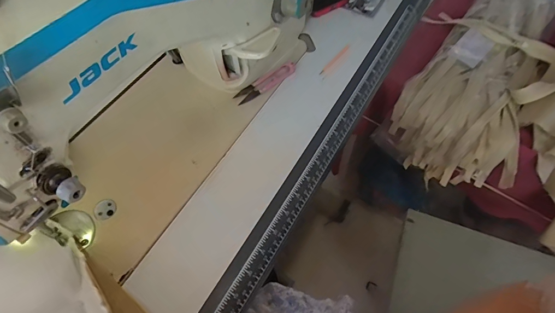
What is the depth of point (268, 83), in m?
0.49
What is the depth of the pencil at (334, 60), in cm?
52.2
